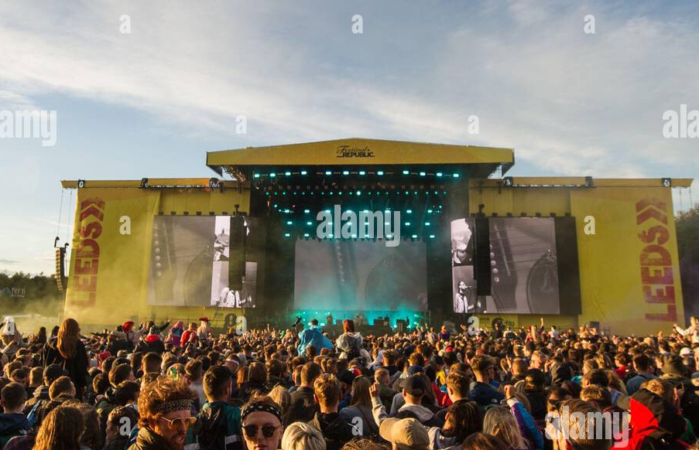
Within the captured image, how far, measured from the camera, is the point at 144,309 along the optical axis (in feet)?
84.5

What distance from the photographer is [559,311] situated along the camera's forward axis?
75.5 feet

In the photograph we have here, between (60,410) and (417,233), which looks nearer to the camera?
(60,410)

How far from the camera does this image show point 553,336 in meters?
16.5

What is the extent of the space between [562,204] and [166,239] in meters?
20.8

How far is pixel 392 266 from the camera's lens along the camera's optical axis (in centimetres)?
2554

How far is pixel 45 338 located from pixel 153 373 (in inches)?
140

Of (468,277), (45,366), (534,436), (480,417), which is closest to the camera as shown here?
(480,417)

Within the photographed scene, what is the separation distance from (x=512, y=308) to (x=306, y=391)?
20.1 m

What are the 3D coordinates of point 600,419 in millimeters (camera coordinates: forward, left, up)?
(2243, -1215, -942)

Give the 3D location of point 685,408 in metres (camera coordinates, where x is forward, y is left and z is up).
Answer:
(4.11, -2.99, -1.64)

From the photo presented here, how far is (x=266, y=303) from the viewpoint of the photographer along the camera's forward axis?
24.7 m

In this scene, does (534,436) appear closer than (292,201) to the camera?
Yes

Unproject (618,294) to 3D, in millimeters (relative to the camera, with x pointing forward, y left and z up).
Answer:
(23826, -13588, -3547)

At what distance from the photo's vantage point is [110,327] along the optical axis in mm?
25626

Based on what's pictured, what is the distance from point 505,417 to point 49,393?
4.03 m

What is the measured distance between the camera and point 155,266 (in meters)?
25.4

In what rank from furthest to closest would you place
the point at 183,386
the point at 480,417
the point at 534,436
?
1. the point at 534,436
2. the point at 480,417
3. the point at 183,386

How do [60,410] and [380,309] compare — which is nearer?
[60,410]

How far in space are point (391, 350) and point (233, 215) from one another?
19.0 meters

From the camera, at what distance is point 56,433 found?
104 inches

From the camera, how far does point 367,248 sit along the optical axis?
25.8 metres

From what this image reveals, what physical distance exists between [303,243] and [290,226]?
122cm
